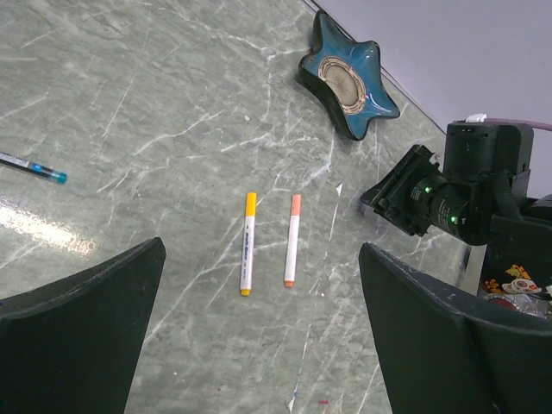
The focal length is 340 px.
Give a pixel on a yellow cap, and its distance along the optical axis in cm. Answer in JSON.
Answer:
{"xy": [249, 204], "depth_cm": 41.5}

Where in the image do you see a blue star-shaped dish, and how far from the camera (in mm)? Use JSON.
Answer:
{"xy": [348, 76], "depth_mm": 580}

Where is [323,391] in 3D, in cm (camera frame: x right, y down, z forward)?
(6.0, 22.7, 41.9)

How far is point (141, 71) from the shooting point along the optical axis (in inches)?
15.00

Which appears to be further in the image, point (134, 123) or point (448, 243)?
point (448, 243)

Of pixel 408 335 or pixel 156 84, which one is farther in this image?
pixel 156 84

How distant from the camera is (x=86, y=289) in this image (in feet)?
0.293

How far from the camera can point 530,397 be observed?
0.054 meters

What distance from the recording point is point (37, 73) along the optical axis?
0.321 meters

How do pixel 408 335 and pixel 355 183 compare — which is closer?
pixel 408 335

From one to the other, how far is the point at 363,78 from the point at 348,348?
0.445 meters

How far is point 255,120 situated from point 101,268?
1.238 ft

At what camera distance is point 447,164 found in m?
0.344

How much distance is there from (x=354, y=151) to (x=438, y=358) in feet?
1.668

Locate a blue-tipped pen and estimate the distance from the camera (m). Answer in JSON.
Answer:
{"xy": [34, 167], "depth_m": 0.296}

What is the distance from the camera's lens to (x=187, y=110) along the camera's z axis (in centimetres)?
40.2

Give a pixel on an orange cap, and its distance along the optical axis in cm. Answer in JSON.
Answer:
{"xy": [295, 204], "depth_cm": 45.5}

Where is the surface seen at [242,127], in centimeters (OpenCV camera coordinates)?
(-4.2, -10.7, 44.2)

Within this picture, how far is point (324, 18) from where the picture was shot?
20.93 inches

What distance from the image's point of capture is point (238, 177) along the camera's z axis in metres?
0.420

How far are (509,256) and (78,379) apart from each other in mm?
334
